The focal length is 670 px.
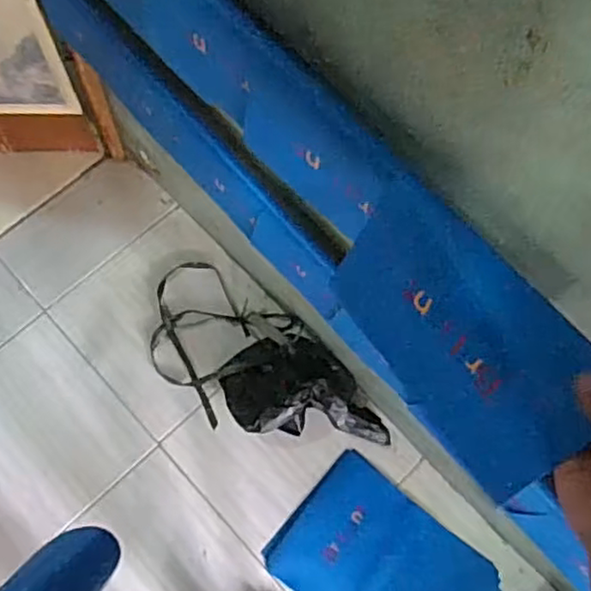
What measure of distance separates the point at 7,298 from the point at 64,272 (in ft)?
0.44

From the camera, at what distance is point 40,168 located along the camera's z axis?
1560 millimetres

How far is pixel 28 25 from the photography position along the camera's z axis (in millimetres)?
1220

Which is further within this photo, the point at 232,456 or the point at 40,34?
the point at 232,456

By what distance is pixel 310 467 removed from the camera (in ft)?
4.61

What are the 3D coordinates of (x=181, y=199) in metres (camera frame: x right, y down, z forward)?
(-0.270, -0.227, 1.570)

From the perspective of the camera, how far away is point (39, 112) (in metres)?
1.46

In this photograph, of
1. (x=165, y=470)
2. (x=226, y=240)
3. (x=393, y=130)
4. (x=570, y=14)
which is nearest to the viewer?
(x=570, y=14)

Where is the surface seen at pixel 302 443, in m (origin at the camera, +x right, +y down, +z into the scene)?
(0.013, 0.311, 1.411)

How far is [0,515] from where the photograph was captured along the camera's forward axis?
1325 mm

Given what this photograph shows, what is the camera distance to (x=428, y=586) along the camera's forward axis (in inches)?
52.59

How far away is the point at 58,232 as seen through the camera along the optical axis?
4.996 feet

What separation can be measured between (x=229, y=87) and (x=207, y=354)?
841mm

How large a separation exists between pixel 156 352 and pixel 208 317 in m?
0.14

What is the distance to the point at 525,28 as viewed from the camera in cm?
45.1

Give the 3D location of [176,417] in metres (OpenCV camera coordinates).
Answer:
(-0.255, 0.259, 1.425)

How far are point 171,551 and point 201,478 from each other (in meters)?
0.15

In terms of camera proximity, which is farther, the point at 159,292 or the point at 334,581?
the point at 159,292

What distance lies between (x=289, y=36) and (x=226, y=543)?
1.03 m

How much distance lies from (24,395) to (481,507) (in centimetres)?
98.3

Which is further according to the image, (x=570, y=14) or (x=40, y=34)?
(x=40, y=34)

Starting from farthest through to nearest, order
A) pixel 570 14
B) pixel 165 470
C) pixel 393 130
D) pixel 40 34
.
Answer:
pixel 165 470 > pixel 40 34 > pixel 393 130 > pixel 570 14

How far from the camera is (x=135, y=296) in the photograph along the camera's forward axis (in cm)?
151.3
